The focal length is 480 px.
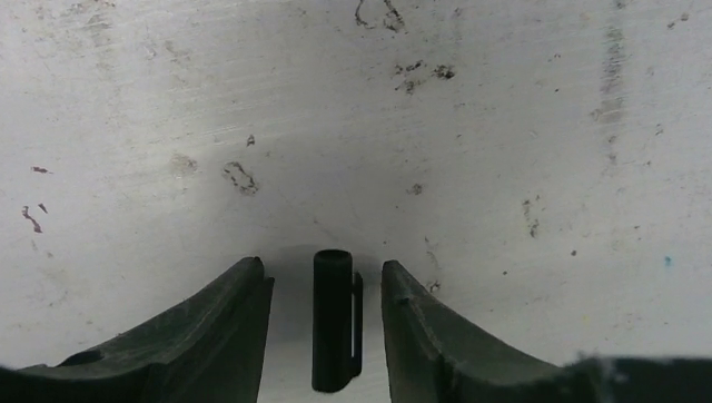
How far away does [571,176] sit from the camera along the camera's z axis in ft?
0.493

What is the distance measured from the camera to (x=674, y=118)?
147 millimetres

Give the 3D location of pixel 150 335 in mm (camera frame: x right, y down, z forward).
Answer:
(-36, 24, 82)

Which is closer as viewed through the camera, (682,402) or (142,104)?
(682,402)

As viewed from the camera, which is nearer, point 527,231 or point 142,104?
point 142,104

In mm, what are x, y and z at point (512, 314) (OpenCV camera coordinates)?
(54, 39, 168)

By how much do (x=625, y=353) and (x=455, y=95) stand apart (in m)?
0.120

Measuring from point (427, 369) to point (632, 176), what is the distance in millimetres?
120

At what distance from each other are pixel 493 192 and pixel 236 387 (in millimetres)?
94

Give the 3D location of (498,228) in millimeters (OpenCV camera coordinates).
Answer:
(45, 9, 155)

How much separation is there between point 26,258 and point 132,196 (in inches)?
1.59

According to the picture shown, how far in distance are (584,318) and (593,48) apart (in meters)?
0.092

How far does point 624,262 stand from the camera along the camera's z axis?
16.4cm

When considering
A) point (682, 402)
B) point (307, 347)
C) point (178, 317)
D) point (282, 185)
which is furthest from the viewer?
point (307, 347)

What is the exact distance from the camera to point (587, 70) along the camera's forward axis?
0.454 feet

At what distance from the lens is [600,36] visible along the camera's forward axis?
0.135 m

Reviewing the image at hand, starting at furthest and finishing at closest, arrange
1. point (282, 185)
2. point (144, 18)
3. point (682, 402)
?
point (282, 185)
point (144, 18)
point (682, 402)

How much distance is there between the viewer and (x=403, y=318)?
0.097m

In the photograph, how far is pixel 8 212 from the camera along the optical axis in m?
0.136

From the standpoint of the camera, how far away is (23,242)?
0.458 ft

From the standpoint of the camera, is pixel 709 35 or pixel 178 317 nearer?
pixel 178 317

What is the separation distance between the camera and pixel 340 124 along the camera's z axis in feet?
0.448

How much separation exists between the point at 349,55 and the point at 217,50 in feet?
0.115
